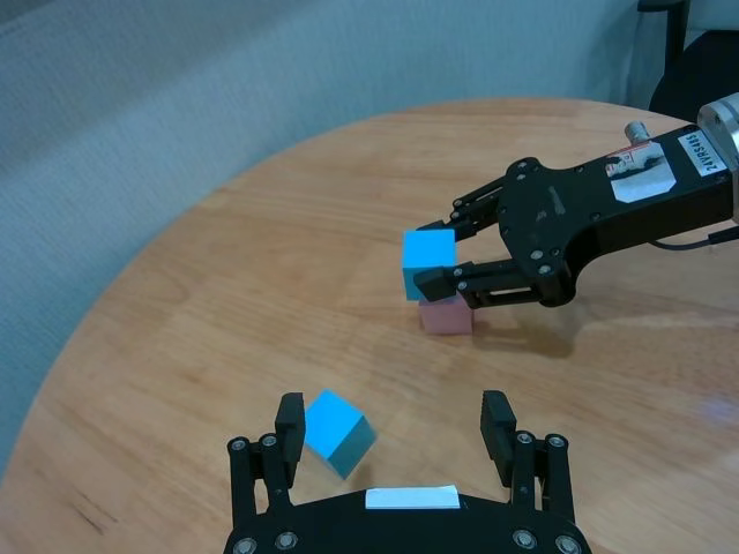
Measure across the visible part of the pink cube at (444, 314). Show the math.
Physical size ≈ 3.2 cm
Endpoints: (419, 314), (472, 314)
Size in the image = 472 - 419 = 53 px
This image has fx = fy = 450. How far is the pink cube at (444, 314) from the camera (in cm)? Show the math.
Distance = focal length * physical size / size in the image = 450 * 3.2 / 53 = 27.2 cm
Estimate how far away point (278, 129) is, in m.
0.541
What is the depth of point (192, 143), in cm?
47.6
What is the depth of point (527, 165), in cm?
25.2
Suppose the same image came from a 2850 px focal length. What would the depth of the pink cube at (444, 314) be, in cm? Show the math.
Distance = focal length * physical size / size in the image = 2850 * 3.2 / 53 = 172.1 cm
